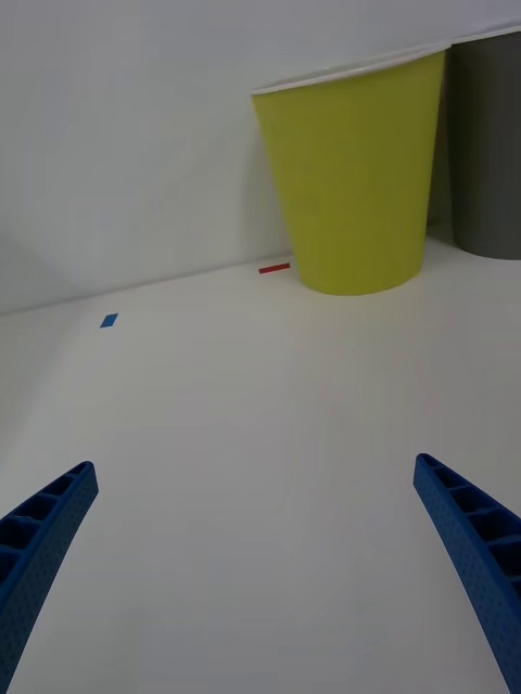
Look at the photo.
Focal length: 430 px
Operator: Can you tell if the spot at pixel (138, 322) is closer to the camera than the spot at pixel (231, 390)? Yes or no?
Robot: no
Operator: Locate the gray bin and estimate the distance from the camera (meters).
Robot: (487, 140), 0.440 metres
Operator: If I'm looking through this camera, how far away is the spot at pixel (252, 347)? Answer in meters.
Robot: 0.463
Operator: Where in the image do you see the light green bin, and how far from the camera (in meters)?
Robot: (352, 179), 0.423 metres
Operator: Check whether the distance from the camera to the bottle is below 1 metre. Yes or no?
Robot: no bottle visible
